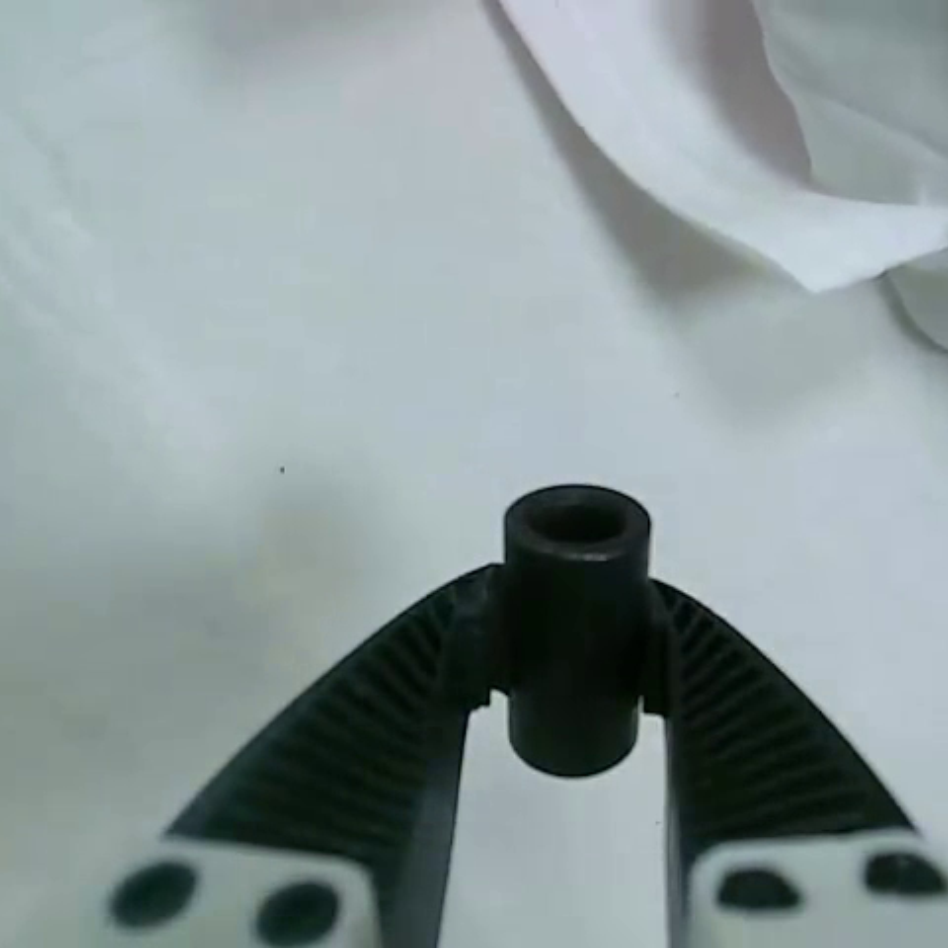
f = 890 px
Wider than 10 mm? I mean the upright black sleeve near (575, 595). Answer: yes
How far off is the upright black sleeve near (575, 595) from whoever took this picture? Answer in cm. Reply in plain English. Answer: The upright black sleeve near (575, 595) sits 12.0 cm from the camera.
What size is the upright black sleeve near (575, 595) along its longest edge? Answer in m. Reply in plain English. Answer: Physically, the upright black sleeve near (575, 595) is about 0.044 m in length.
